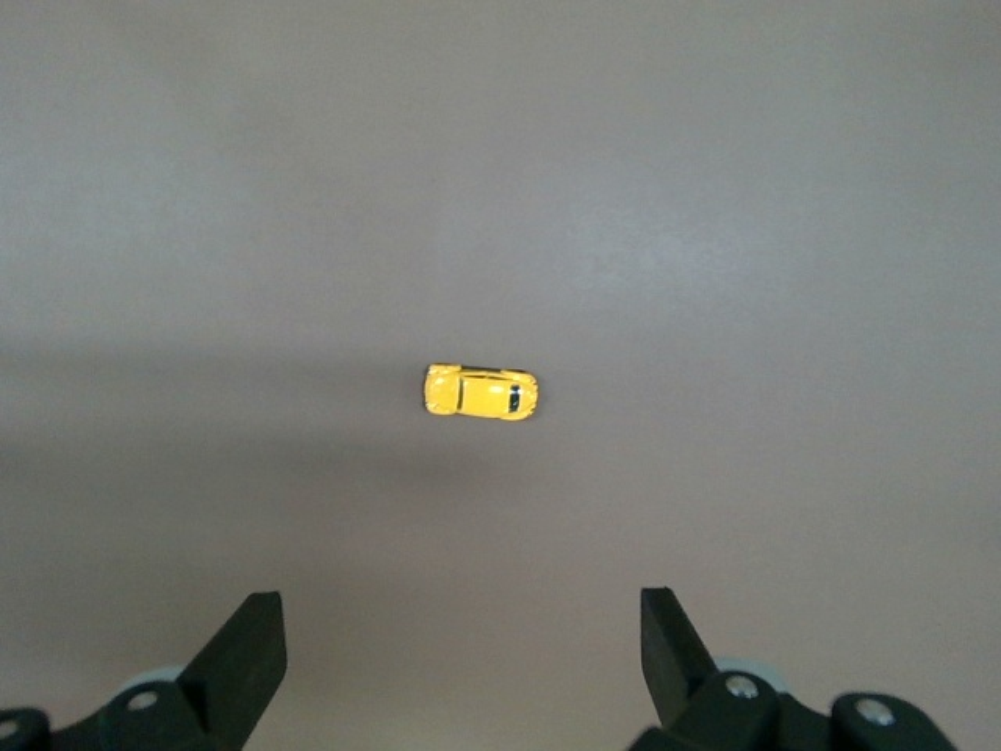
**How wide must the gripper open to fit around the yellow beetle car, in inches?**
1.7 inches

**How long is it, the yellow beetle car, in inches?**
4.0 inches

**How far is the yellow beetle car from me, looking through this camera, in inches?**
21.5 inches

